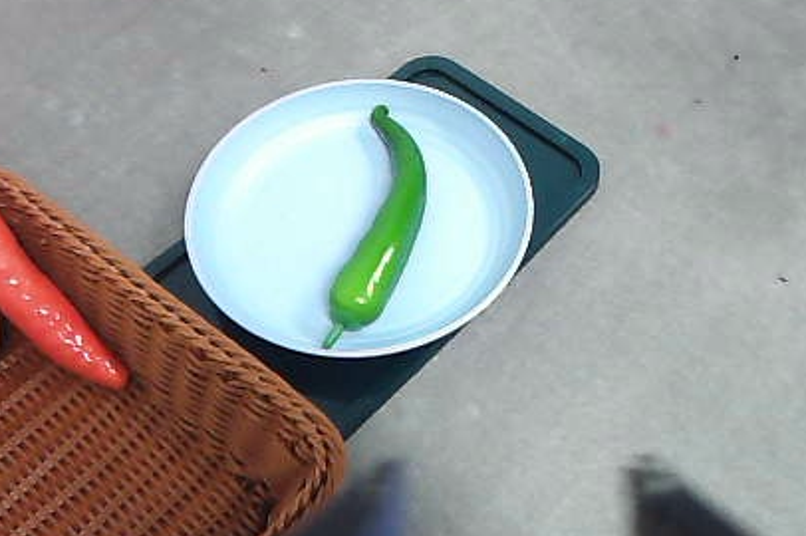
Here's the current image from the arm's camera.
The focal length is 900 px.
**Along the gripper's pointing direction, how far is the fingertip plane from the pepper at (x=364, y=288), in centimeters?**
35.3 cm

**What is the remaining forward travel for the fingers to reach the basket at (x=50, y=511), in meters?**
0.264 m

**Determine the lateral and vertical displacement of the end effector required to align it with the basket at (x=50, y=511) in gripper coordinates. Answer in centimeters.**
22.7 cm to the left, then 17.7 cm down

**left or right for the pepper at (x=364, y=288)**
left

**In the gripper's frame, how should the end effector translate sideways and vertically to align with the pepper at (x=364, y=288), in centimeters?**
8.4 cm to the left, then 9.4 cm down

